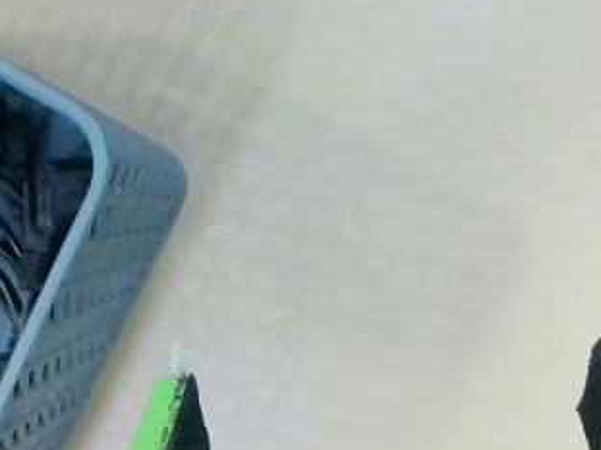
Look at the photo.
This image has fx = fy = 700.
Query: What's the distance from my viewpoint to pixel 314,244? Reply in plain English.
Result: The distance from the camera to pixel 314,244 is 34.0 cm.
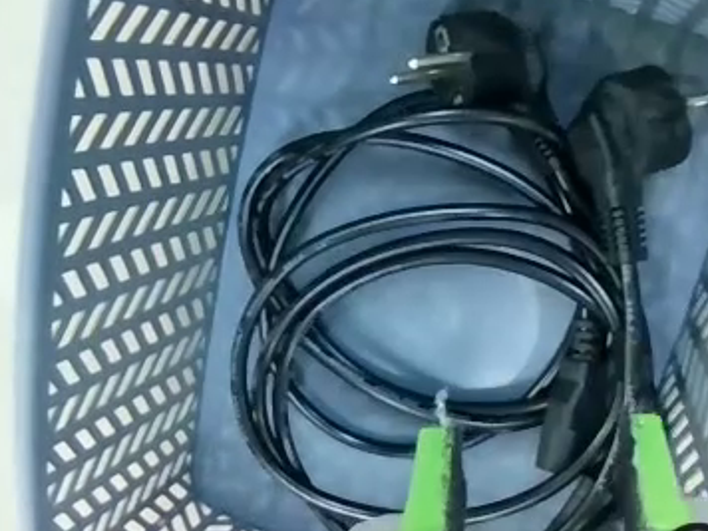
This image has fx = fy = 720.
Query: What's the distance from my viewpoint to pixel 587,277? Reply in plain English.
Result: The distance from the camera to pixel 587,277 is 24.7 cm.
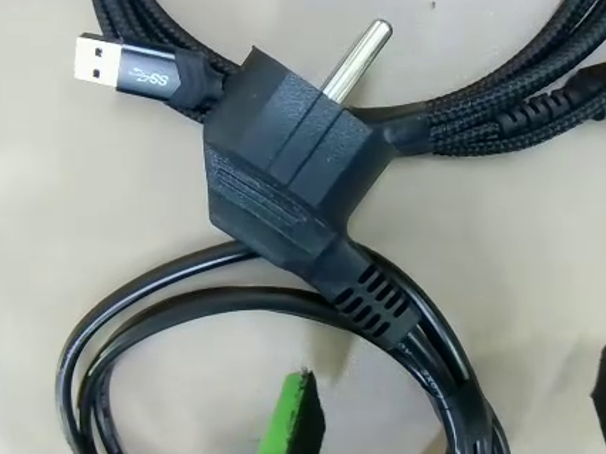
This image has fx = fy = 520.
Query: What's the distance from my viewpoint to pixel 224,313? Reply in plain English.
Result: The distance from the camera to pixel 224,313 is 16.5 cm.
